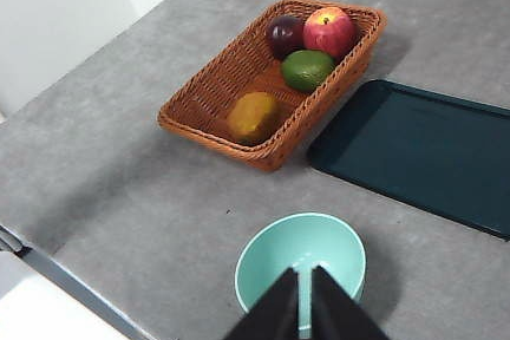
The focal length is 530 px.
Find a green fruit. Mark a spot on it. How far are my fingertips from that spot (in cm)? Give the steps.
Where the fingertips would meet: at (306, 284), depth ≈ 12.3 cm
Green fruit: at (307, 70), depth ≈ 67.1 cm
Forward = object depth − fingertip depth = 67.1 − 12.3 = 54.8 cm
Right of the fingertips ≈ 0.6 cm
Down from the fingertips ≈ -13.9 cm
Distance = √(forward² + right² + down²) = √(54.8² + 0.6² + (-13.9)²) = 56.5 cm
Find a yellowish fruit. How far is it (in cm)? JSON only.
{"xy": [254, 117], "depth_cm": 63.4}
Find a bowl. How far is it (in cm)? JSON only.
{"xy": [301, 257], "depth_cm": 52.2}
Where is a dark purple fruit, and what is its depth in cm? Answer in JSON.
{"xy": [287, 34], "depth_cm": 72.2}
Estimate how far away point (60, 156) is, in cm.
76.5
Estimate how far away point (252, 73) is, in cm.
75.7
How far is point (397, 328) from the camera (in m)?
0.47
